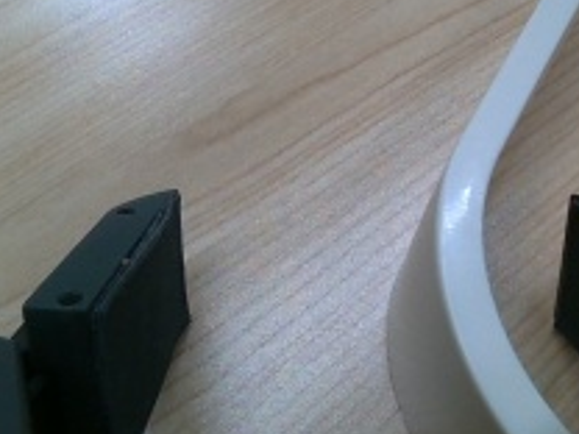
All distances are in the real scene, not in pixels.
1. What is the Euclidean distance between the spot at pixel (238, 235) and the spot at pixel (502, 343)? A rough figure will do.
about 56 mm
2. Guess how far the spot at pixel (187, 148) is from the lens. A rough figure will do.
about 123 mm
3. How far back from the lens is the spot at pixel (502, 343)? A rough figure will do.
about 71 mm
4. From this vantage point, how far off is the spot at pixel (76, 187)? A rough figure will do.
about 120 mm
5. For this image, is the spot at pixel (238, 235) less than 56 mm away from the camera?
no
